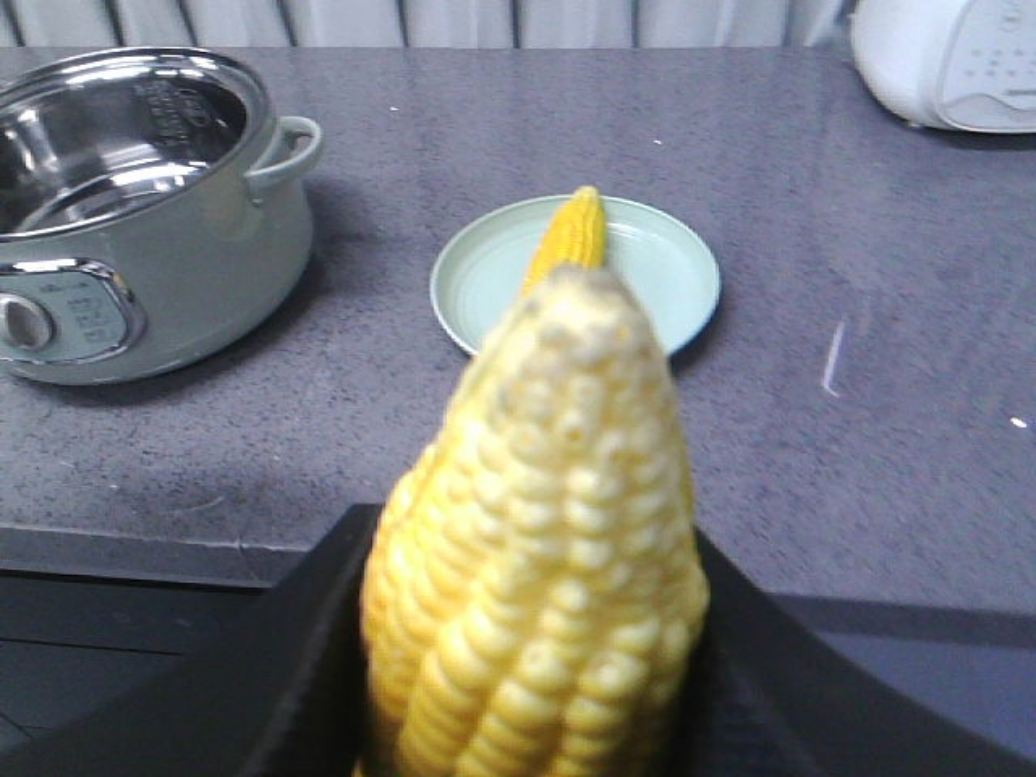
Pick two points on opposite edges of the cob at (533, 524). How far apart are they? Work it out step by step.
Actual size ≈ 3.6 cm
Edge pixels: (381, 520), (692, 529)
Apparent size = √((692 - 381)² + (529 - 520)²) = 311 px
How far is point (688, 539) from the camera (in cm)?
8.4
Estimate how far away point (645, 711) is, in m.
0.081
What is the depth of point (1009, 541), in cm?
41.1
